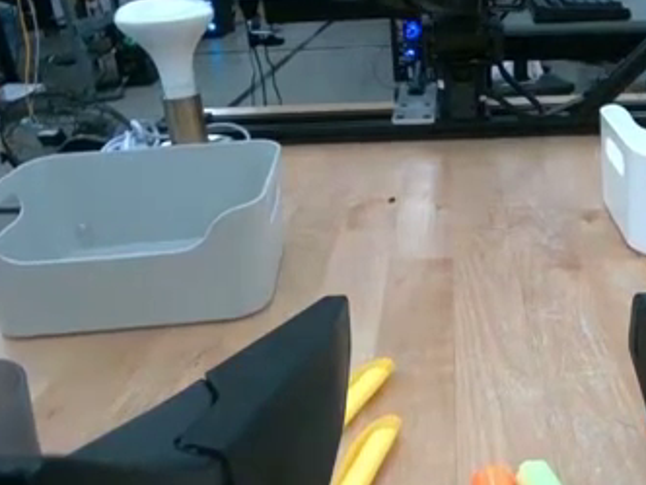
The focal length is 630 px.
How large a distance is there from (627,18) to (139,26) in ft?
2.95

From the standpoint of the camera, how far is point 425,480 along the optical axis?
0.948 ft

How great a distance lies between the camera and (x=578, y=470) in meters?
0.28

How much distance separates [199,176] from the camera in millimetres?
523

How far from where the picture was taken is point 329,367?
0.09 meters

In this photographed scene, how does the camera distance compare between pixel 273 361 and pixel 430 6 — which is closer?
pixel 273 361

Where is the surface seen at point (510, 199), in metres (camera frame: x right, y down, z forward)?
(0.170, -0.038, 0.549)

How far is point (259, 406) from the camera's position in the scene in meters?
0.07

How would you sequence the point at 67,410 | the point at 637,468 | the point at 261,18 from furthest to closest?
the point at 261,18 > the point at 67,410 > the point at 637,468

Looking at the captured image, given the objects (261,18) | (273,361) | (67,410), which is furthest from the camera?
(261,18)

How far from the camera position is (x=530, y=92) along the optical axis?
2.444 feet

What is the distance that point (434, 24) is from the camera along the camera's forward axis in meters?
0.66

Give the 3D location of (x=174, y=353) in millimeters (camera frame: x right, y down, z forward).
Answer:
(-87, 67, 406)

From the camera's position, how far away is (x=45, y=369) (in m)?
0.41

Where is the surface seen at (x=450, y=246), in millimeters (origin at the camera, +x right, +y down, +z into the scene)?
(100, 3, 484)

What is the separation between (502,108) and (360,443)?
1.776 ft

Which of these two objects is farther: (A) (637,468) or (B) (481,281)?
(B) (481,281)

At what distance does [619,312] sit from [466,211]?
18.8 centimetres

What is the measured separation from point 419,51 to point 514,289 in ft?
1.32

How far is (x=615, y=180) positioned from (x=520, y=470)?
0.28 m

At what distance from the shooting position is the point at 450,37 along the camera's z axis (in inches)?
26.32

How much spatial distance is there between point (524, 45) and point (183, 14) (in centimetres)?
76.8

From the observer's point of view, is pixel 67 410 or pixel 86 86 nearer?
pixel 67 410
